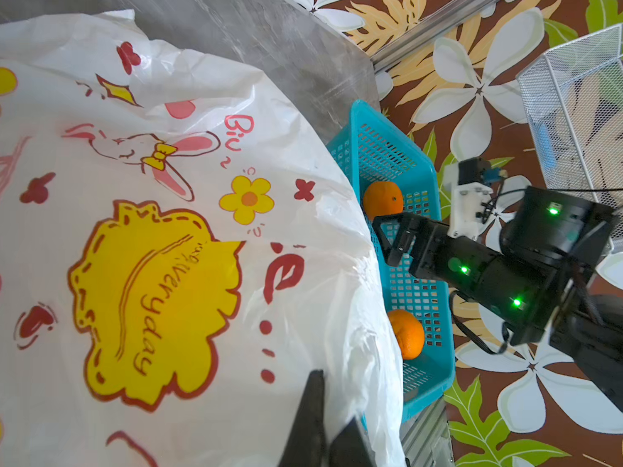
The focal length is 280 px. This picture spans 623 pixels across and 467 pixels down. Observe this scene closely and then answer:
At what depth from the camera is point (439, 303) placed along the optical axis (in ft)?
1.498

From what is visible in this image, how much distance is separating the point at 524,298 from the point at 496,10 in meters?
0.548

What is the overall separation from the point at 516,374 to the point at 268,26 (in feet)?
2.338

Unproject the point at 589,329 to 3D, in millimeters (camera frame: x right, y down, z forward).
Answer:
(216, 70, 208)

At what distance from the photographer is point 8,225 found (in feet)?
0.470

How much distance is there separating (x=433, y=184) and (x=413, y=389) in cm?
31.2

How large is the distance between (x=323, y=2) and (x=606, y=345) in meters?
0.584

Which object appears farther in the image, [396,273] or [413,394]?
[396,273]

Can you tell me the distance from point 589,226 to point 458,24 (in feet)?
1.726

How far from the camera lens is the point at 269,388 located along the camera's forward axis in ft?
0.318

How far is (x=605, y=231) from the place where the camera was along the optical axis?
21.4 centimetres

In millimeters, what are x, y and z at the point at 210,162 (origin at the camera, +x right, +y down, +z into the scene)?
(-61, -41, 173)

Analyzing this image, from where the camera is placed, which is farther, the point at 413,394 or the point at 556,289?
the point at 413,394

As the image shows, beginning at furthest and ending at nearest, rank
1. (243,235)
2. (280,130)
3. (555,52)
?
(555,52)
(280,130)
(243,235)

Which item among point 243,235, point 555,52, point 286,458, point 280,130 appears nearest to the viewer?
point 286,458

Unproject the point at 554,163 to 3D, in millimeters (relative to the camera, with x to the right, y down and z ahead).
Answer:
(343, -92, 378)

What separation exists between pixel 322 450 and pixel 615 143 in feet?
2.008

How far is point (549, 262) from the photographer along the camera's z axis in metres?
0.234

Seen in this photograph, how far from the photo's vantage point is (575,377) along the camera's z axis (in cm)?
46.3

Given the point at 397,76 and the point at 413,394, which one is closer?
the point at 413,394

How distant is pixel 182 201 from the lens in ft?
0.510

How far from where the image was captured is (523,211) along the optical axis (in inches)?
9.70

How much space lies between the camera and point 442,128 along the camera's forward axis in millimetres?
593
